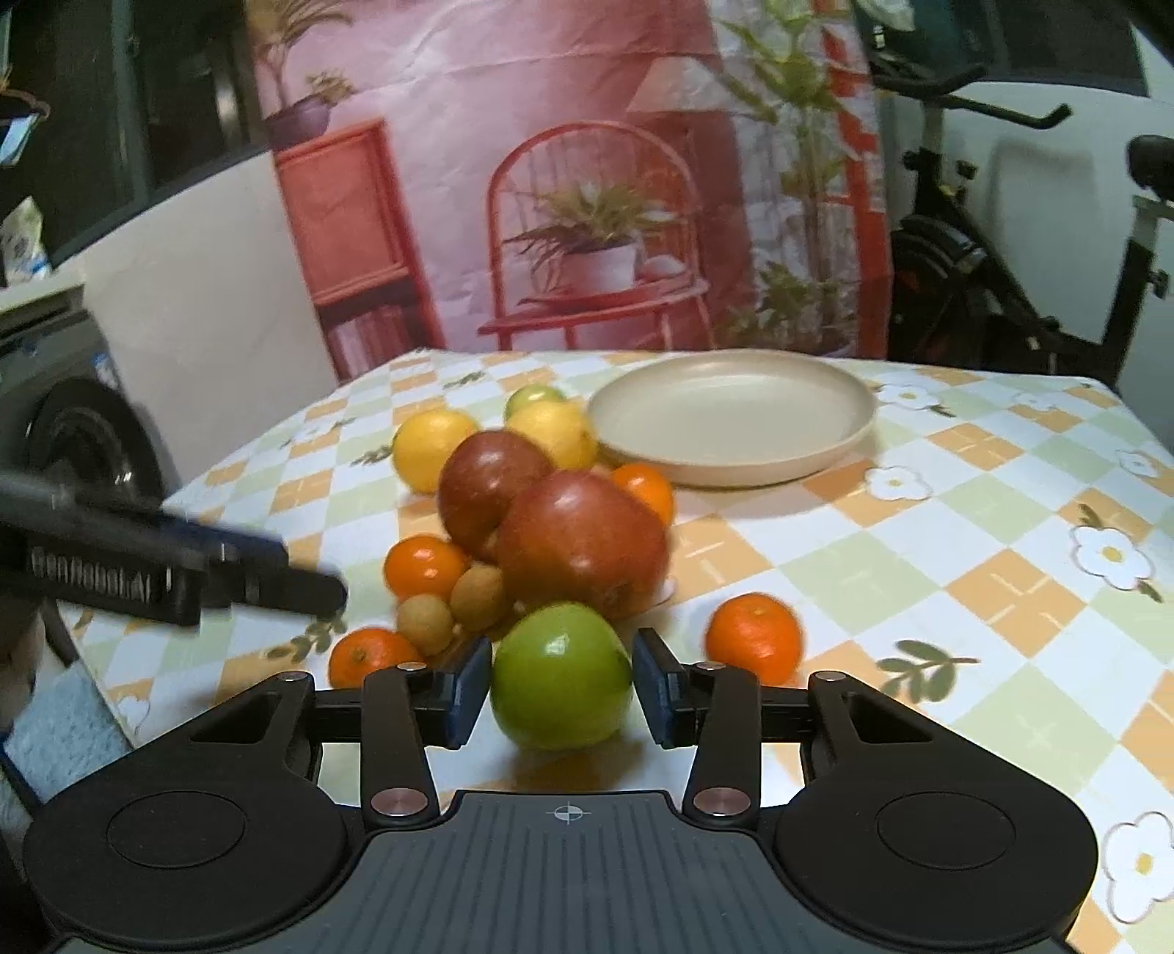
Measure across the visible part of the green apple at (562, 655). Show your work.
Physical span ≈ 3.9 cm
Edges: (562, 602), (562, 751)
Span in the image = 751 − 602 = 149 px
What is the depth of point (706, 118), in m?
0.835
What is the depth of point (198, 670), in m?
0.248
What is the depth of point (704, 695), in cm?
9.9
